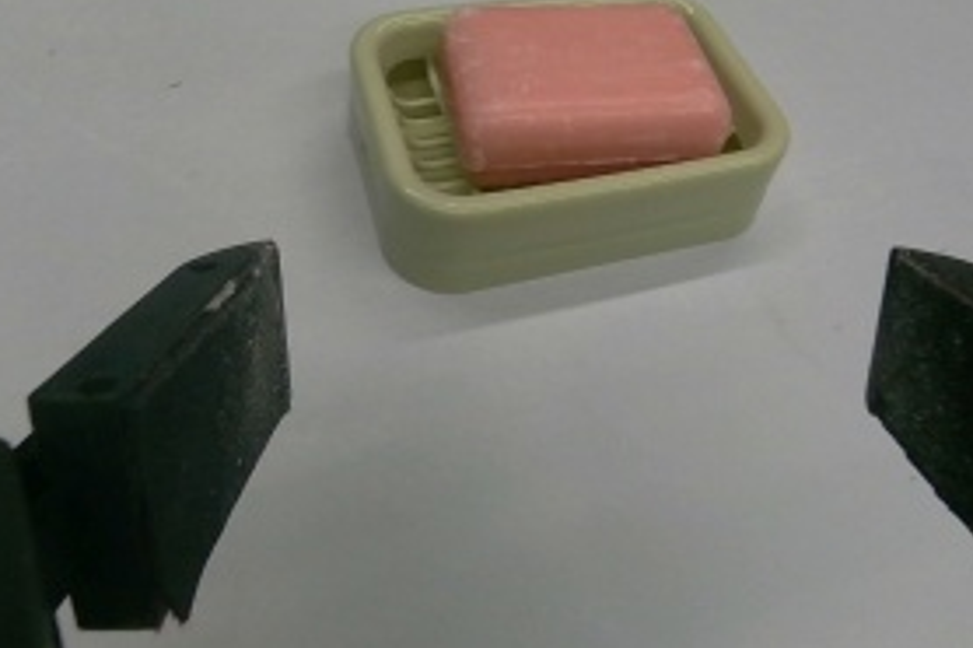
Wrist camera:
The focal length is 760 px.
Question: The pink soap bar at (586, 92) — depth, in mm? Reply in plain English.
Answer: 205 millimetres from the camera.

Question: Estimate the physical length of the pink soap bar at (586, 92) from the picture. In mm, please. Reply in plain English.
Answer: It comes to about 75 millimetres.

Question: Distance of the cream soap dish at (554, 229) from the lens, in mm? Reply in plain English.
Answer: It's 208 millimetres away.

